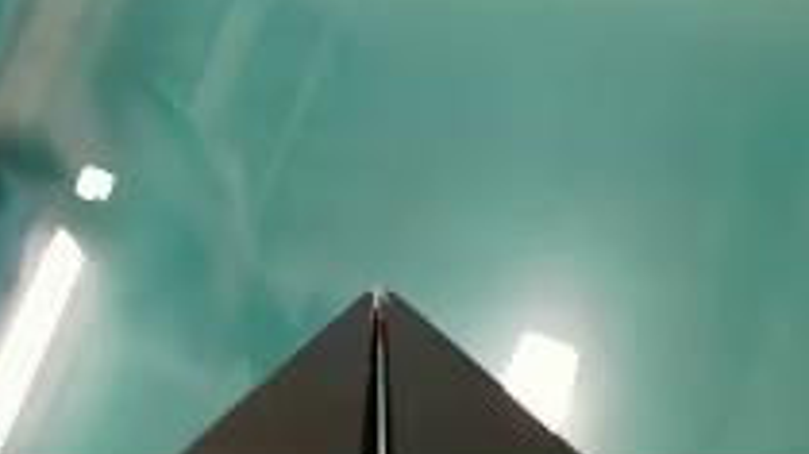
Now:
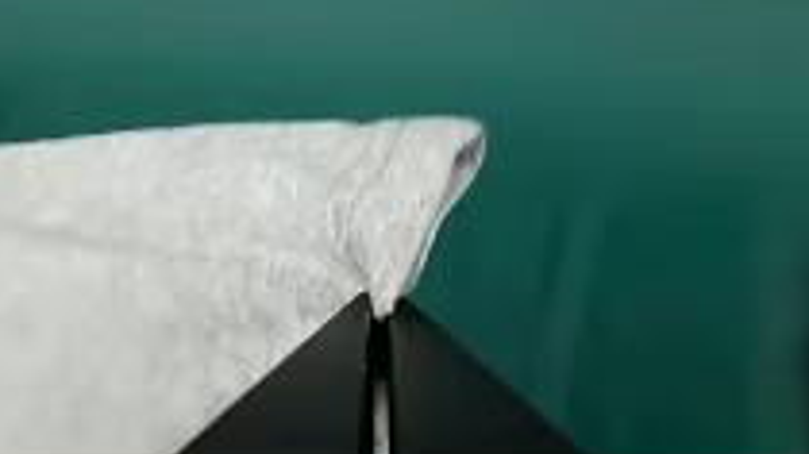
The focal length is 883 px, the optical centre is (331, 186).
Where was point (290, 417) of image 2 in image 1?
on the gripper
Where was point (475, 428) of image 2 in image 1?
on the gripper
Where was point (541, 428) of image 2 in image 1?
on the gripper
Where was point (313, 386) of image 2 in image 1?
on the gripper
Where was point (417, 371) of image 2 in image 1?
on the gripper
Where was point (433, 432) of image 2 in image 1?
on the gripper
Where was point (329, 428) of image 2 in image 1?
on the gripper
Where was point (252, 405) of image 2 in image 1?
on the gripper
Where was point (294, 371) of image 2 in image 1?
on the gripper
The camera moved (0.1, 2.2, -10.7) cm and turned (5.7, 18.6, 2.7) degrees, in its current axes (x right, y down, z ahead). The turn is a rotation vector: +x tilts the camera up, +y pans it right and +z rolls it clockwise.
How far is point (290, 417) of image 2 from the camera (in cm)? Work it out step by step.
In image 1: it moves with the camera, so can't triangulate
Depth ≈ 11.4 cm
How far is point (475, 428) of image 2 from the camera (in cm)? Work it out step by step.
In image 1: it moves with the camera, so can't triangulate
Depth ≈ 11.3 cm
